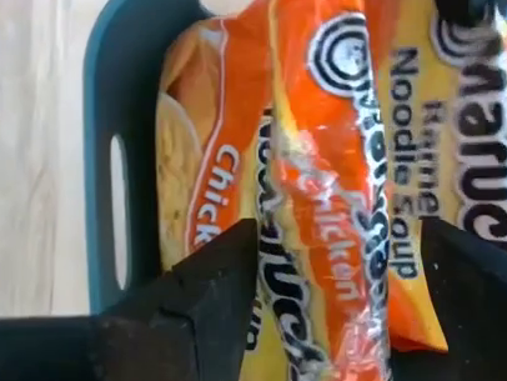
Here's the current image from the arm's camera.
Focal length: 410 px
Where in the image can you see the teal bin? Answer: (105, 165)
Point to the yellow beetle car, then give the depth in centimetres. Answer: Yellow beetle car not visible.
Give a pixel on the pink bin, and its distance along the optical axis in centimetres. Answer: Not found.
